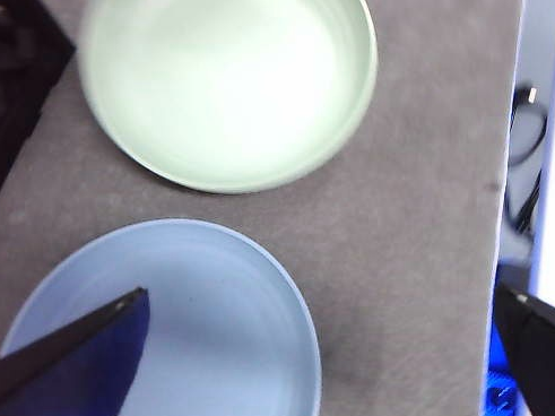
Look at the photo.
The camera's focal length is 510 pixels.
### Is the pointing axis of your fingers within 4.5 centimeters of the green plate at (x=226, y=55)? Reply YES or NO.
NO.

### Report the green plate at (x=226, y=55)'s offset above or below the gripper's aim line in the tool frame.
Up: 0.034 meters.

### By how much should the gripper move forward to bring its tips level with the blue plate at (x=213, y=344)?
0.162 meters.

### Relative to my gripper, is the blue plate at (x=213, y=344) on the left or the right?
Left.

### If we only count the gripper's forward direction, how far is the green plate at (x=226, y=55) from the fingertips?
0.324 meters.

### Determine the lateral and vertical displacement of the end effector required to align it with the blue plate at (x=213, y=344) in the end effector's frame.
Left: 0.071 meters / down: 0.132 meters.

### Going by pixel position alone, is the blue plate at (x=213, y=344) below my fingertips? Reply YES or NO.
YES.

